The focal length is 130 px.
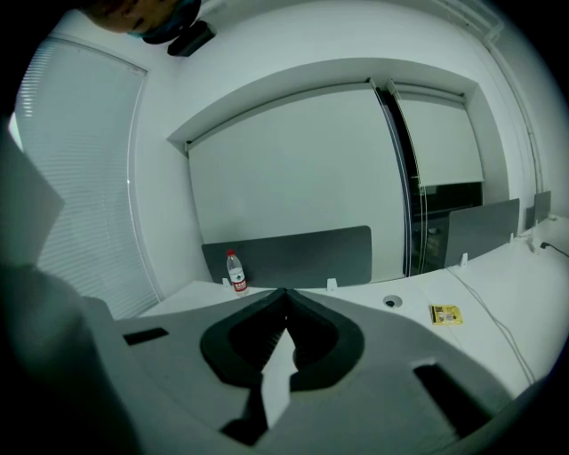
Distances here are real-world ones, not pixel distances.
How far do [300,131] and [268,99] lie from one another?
31.9 centimetres

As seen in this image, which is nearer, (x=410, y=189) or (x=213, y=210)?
(x=410, y=189)

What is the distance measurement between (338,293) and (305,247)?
22.6 centimetres

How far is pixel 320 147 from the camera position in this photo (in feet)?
1.983

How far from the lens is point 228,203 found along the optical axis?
2.554ft

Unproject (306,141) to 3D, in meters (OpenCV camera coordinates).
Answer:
(0.096, -0.407, 0.616)

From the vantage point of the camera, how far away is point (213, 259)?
0.640 meters

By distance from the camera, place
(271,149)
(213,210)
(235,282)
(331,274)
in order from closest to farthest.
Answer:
1. (331,274)
2. (235,282)
3. (271,149)
4. (213,210)

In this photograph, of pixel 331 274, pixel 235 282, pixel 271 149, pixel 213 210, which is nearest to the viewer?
pixel 331 274

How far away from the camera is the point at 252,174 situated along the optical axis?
2.340ft

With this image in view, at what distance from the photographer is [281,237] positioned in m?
0.517

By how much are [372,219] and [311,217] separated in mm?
305

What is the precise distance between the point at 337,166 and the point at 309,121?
283mm

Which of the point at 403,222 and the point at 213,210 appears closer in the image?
the point at 403,222

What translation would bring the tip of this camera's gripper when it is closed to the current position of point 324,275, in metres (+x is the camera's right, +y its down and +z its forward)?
(0.155, 0.155, 0.391)

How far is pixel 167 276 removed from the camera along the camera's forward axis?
612 mm

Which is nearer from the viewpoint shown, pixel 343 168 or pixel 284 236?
pixel 284 236

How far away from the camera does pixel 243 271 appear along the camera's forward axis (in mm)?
564

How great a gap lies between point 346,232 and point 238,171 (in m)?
0.655

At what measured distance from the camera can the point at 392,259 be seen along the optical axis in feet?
1.928

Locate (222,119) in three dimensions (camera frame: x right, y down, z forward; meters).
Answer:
(-0.427, -0.680, 0.709)

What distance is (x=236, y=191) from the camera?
0.754 m

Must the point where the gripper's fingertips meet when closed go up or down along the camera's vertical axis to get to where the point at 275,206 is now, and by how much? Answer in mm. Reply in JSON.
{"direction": "up", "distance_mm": 136}

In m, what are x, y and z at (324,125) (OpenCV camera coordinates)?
(0.190, -0.488, 0.580)

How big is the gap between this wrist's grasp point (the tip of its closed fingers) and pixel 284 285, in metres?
0.507

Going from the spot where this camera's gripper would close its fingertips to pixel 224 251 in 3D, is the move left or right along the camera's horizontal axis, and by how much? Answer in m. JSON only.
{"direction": "left", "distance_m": 0.297}

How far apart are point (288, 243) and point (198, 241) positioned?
2.446ft
